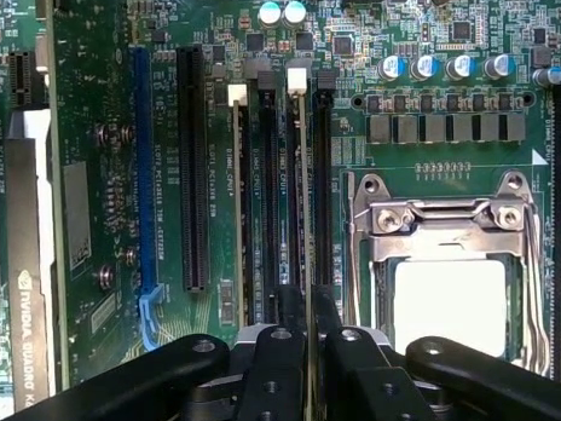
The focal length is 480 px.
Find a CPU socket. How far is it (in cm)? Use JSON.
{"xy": [444, 282], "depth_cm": 17.9}
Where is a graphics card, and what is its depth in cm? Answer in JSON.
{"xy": [27, 269], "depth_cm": 11.3}
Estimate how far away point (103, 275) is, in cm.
13.6
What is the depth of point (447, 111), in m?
0.18
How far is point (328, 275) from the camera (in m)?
0.18
